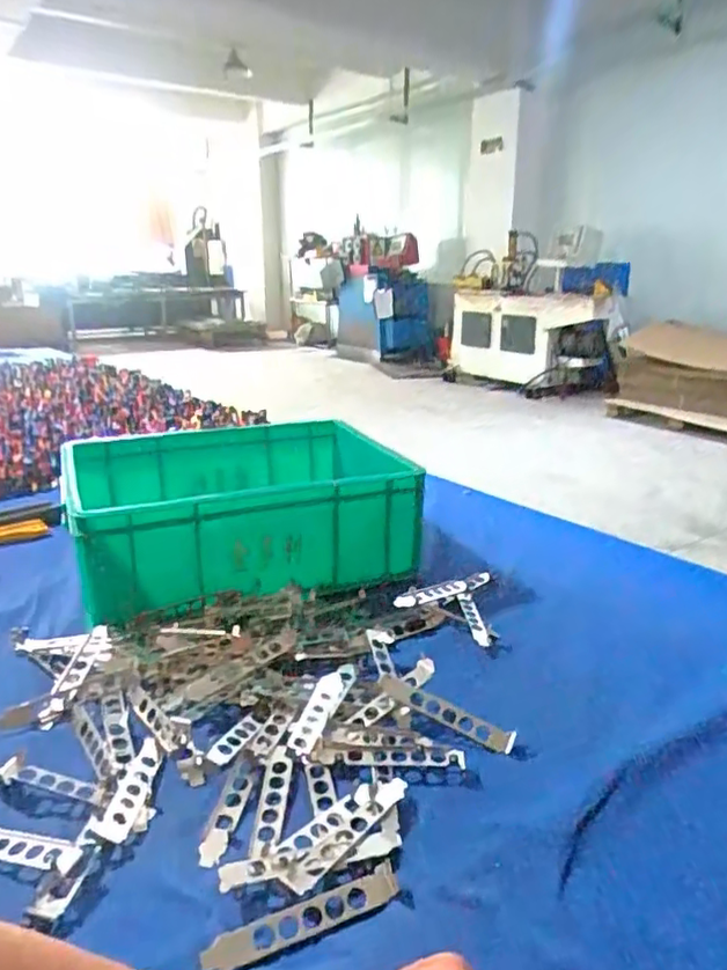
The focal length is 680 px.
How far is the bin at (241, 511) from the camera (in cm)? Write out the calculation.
Opposite edges: (68, 531), (424, 488)
Physical size ≈ 47.4 cm
Size in pixels = √((424 - 68)² + (531 - 488)²) = 359 px
Depth = focal length · physical size / size in pixels = 680 · 47.4 / 359 = 89.8 cm
